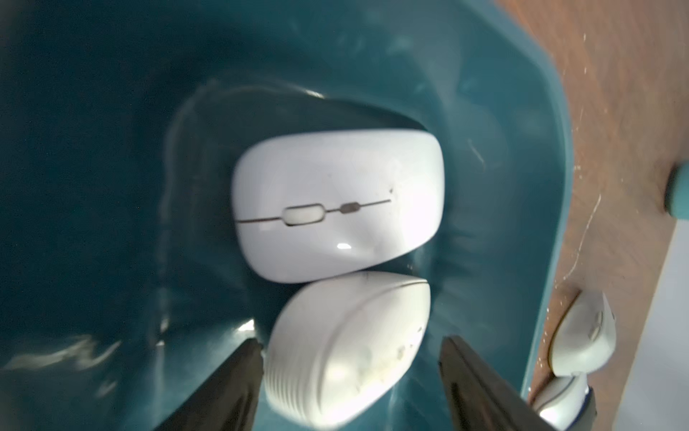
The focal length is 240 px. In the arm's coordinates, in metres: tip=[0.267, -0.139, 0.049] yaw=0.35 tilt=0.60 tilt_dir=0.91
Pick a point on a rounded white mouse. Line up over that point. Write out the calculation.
Rounded white mouse: pixel (346, 346)
Where the gripper would land: (346, 349)
Error right in the picture ≈ -0.002 m
Error up in the picture ≈ 0.005 m
Picture right, in the arm's axes = (cos(yaw), sin(yaw)) = (cos(0.35), sin(0.35)) = (0.939, 0.343)
Picture up, in the arm's axes = (-sin(yaw), cos(yaw)) = (-0.343, 0.939)
Move = error right · picture right + error up · picture up = -0.002 · (0.939, 0.343) + 0.005 · (-0.343, 0.939) = (-0.004, 0.004) m
New position = tip + move = (0.267, -0.139) + (-0.004, 0.004) = (0.263, -0.135) m
Distance to move = √((-0.004)² + 0.004²) = 0.006 m
Already lined up (within 0.02 m)? 0.006 < 0.02, so yes
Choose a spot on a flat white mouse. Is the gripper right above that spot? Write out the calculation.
Flat white mouse: pixel (336, 205)
Where the gripper would land: (346, 349)
Error right in the picture ≈ -0.001 m
Error up in the picture ≈ 0.053 m
Picture right, in the arm's axes = (cos(yaw), sin(yaw)) = (cos(0.35), sin(0.35)) = (0.939, 0.343)
Picture up, in the arm's axes = (-sin(yaw), cos(yaw)) = (-0.343, 0.939)
Move = error right · picture right + error up · picture up = -0.001 · (0.939, 0.343) + 0.053 · (-0.343, 0.939) = (-0.019, 0.049) m
New position = tip + move = (0.267, -0.139) + (-0.019, 0.049) = (0.248, -0.090) m
Distance to move = √((-0.019)² + 0.049²) = 0.053 m
Lined up (within 0.02 m)? 0.053 ≥ 0.02, so no
